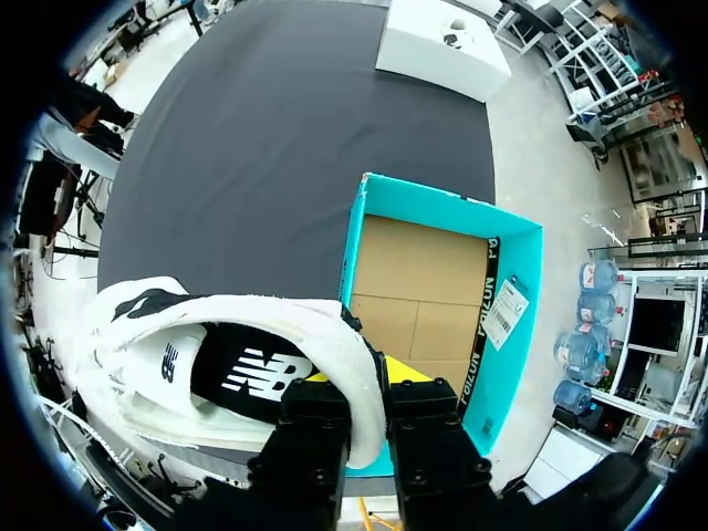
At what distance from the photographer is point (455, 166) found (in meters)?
0.429

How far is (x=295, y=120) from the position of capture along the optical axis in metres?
0.375

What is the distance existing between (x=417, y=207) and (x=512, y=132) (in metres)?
1.740

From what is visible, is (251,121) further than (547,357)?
No

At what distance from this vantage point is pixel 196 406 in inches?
3.45

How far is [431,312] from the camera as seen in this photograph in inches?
16.45

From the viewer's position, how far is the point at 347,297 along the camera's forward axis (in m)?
0.233

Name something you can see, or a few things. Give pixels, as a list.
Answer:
- open teal box (356, 254)

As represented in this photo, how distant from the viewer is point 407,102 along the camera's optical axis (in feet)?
1.359

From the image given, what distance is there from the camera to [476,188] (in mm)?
437

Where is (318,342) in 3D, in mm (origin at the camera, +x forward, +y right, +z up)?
(79, -19, -25)

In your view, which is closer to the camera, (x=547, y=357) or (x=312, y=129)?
(x=312, y=129)

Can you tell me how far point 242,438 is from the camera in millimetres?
85

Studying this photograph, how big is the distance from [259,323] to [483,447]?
17.60 inches

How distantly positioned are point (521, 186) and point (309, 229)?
167.1 cm

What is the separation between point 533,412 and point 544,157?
89.75 inches

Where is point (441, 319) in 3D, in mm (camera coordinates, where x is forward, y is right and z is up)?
(422, 135, -89)

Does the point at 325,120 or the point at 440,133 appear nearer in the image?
the point at 325,120
